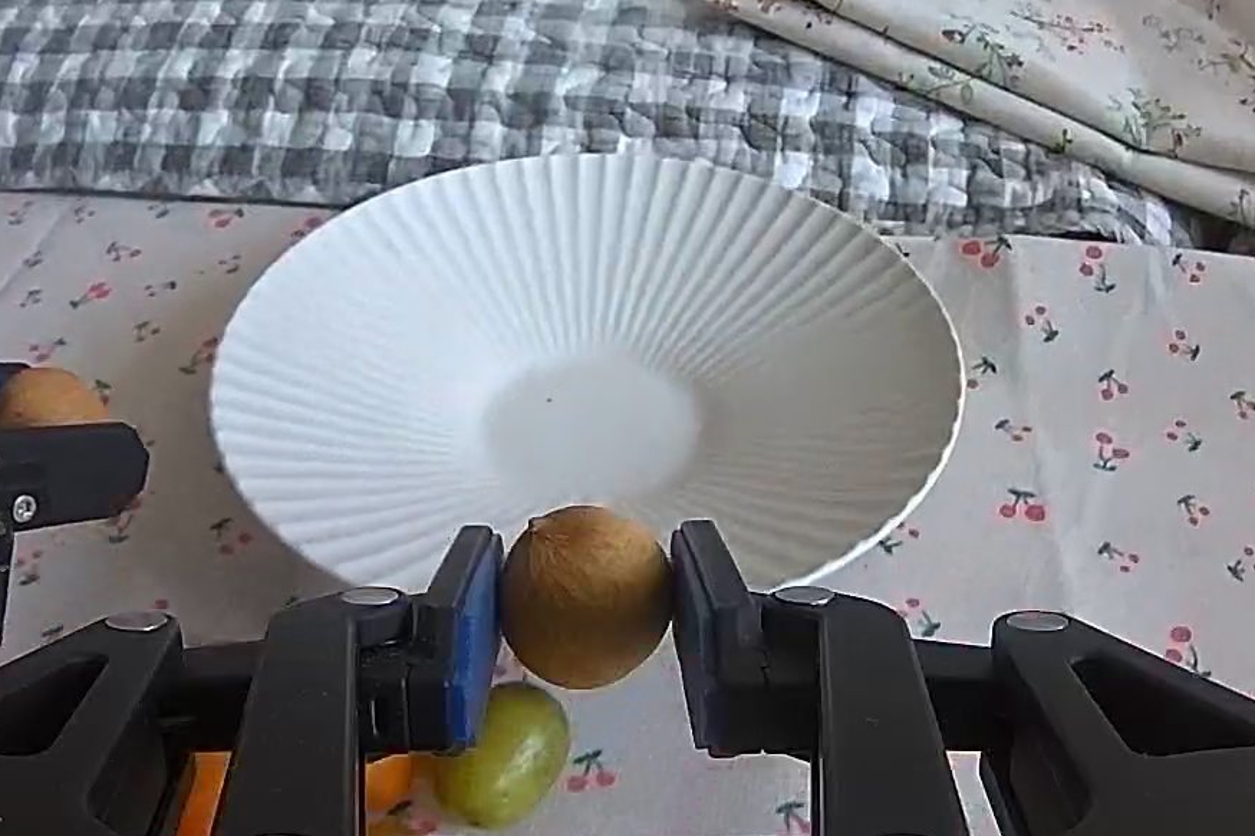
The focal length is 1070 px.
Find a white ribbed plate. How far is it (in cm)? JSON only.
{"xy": [651, 339], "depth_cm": 35.4}
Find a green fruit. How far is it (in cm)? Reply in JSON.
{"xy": [516, 760], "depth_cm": 21.7}
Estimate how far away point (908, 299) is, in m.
0.322
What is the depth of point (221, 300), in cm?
39.0
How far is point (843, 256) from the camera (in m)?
0.346
